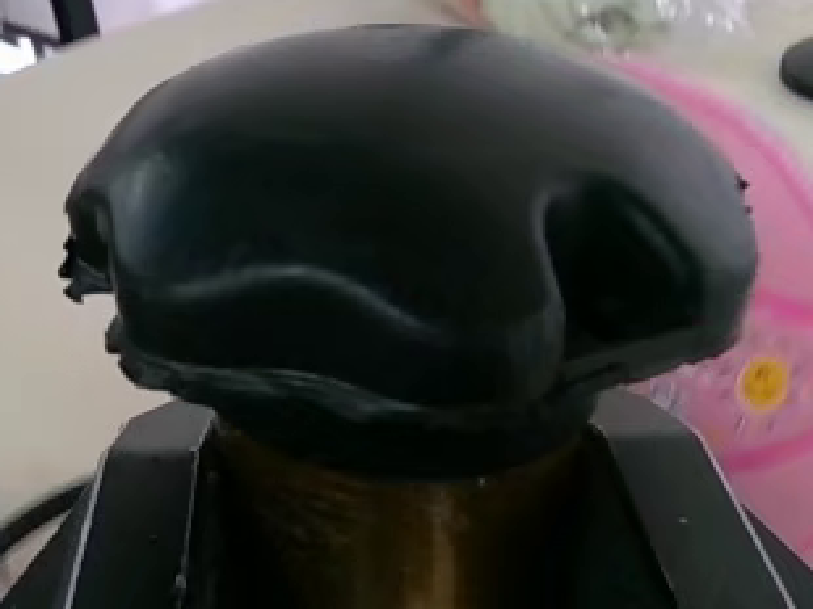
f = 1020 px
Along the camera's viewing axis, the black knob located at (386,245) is 6 cm out.
